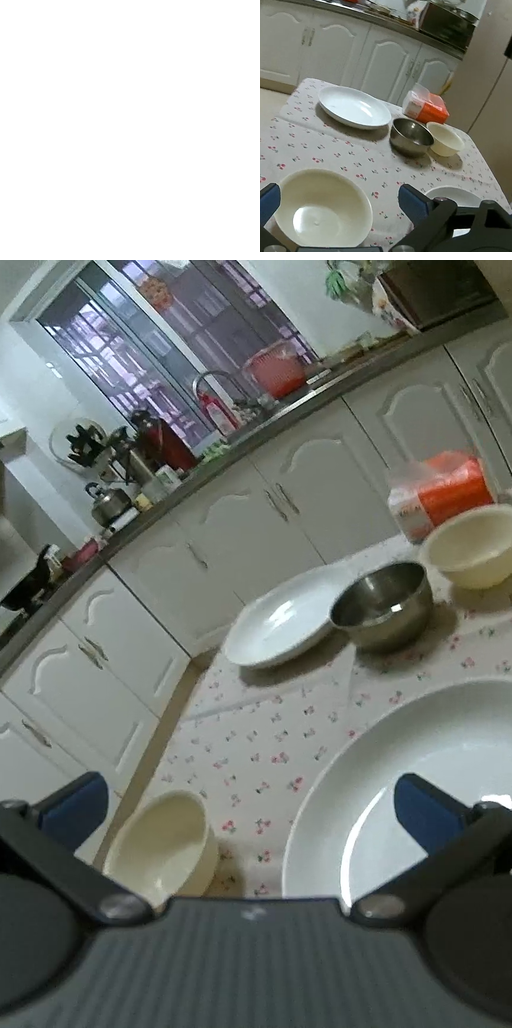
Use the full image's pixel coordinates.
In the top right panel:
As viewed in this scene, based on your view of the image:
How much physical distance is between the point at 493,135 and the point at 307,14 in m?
1.27

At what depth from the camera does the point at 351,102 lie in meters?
0.54

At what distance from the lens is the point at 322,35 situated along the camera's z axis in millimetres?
1340

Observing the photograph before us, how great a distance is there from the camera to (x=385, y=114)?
0.54 meters

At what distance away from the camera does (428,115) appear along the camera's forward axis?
2.061 feet

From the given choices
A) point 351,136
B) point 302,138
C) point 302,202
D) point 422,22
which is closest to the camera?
point 302,202

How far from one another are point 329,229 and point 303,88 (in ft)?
1.24

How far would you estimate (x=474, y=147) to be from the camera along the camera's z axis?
0.64 m

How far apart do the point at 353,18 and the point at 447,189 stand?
4.234ft

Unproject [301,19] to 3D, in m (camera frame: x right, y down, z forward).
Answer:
(-0.518, -0.708, 1.257)

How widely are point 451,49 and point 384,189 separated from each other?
4.712 feet

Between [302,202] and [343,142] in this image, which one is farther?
[343,142]

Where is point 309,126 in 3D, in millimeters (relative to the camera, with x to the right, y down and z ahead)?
(-145, 0, 404)

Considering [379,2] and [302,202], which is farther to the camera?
[379,2]

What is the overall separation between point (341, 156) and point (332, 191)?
0.11 metres

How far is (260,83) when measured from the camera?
1.42 m

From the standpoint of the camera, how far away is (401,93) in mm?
1657

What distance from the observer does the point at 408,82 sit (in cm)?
161.5

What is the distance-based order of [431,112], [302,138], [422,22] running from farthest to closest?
[422,22], [431,112], [302,138]

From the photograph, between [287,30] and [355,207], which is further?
[287,30]

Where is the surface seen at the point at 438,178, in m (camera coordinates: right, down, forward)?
(0.110, 0.104, 0.437)

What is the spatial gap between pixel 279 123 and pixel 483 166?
0.51m

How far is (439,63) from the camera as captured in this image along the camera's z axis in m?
1.57
